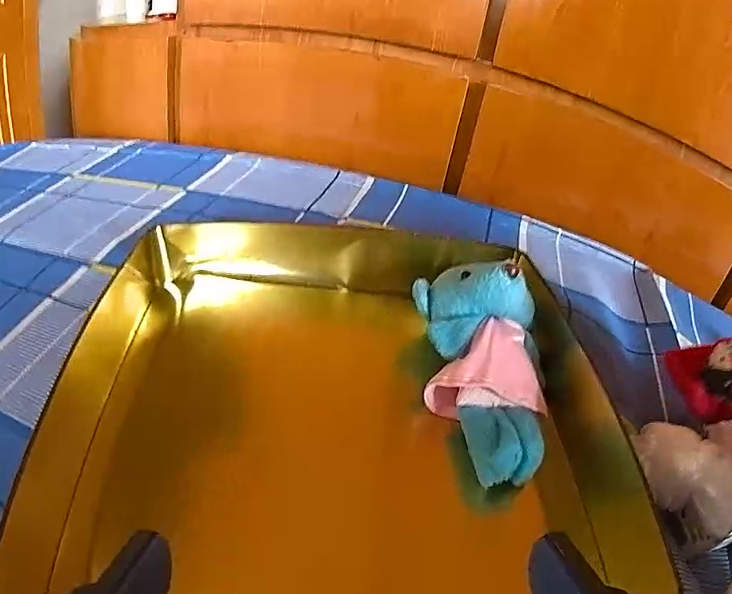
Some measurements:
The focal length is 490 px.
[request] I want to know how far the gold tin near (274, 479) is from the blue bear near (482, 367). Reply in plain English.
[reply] That's roughly 124 millimeters.
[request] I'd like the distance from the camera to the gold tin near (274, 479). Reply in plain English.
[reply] It's about 228 millimeters away.
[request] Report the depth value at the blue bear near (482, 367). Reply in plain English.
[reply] Roughly 259 millimeters from the viewpoint.
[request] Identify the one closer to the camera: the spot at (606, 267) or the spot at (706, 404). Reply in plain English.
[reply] The spot at (706, 404) is closest.
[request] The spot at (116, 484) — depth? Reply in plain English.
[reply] It's roughly 210 millimeters from the lens.
